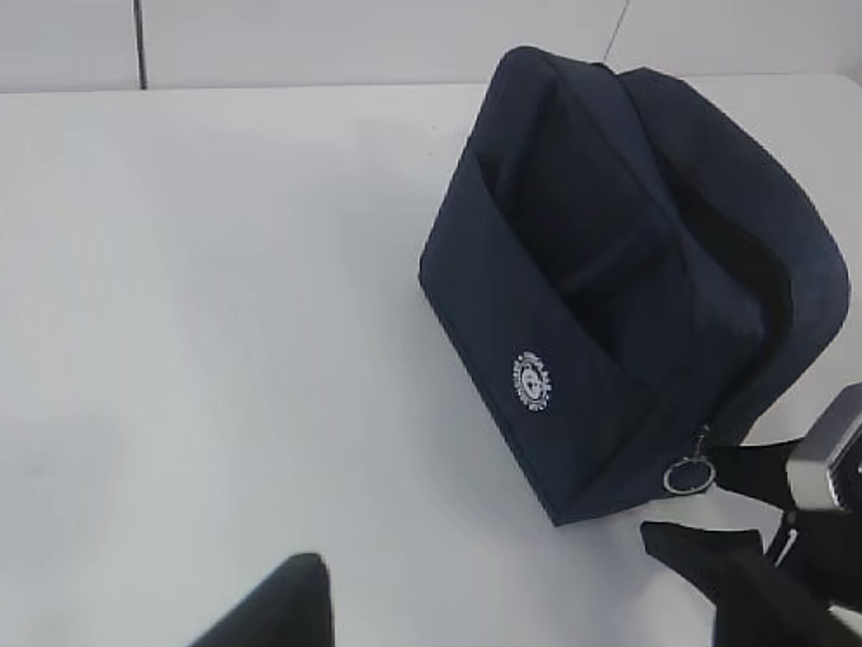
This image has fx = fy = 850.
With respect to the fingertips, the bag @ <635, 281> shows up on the right side of the frame.
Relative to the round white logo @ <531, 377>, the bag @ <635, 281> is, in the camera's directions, 5 cm to the right, 4 cm up and 8 cm back.
